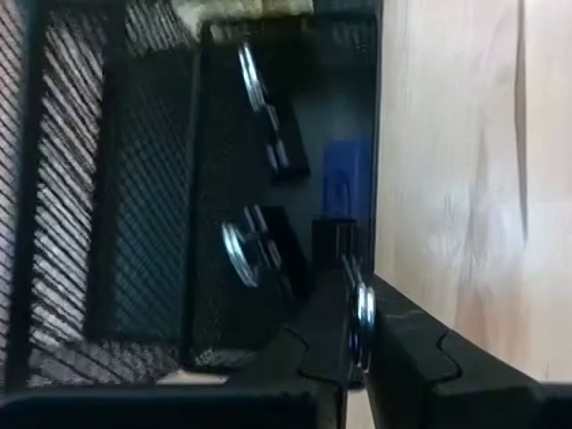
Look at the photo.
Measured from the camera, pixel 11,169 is 19.3cm away.
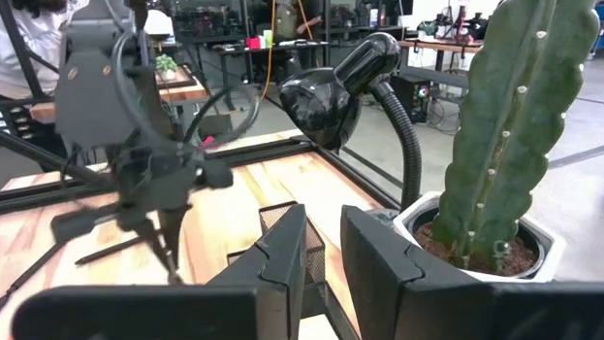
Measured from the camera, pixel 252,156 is 77.9cm away.
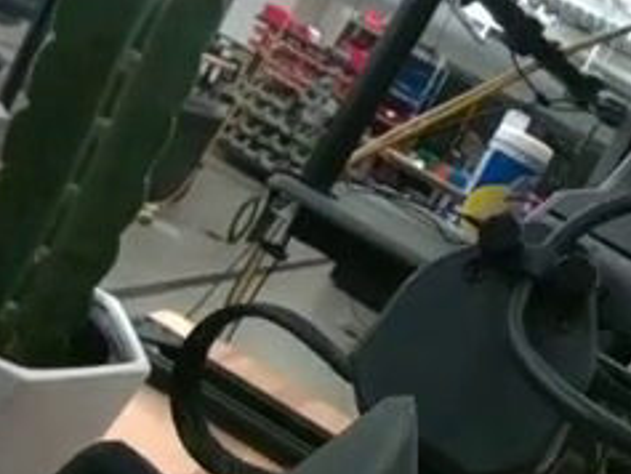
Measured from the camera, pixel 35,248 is 40.5cm away.
